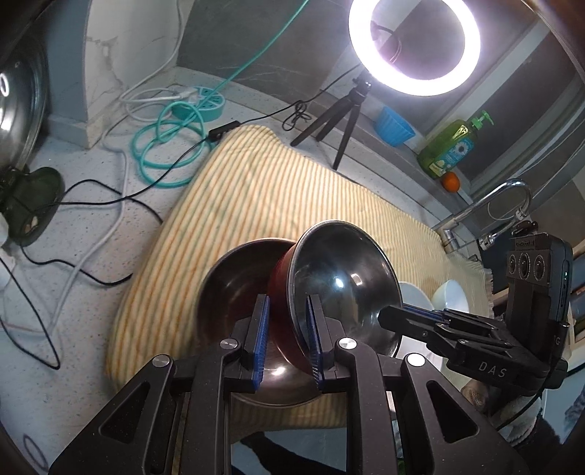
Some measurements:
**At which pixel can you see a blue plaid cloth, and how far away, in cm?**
not found

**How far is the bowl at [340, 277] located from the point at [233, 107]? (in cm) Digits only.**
46.4

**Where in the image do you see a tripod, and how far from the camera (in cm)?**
[340, 117], 41.2cm

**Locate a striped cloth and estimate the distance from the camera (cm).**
[256, 197], 30.3cm

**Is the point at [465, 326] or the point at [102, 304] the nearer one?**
point at [465, 326]

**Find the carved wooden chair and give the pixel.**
not in frame

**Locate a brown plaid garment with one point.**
brown plaid garment not found

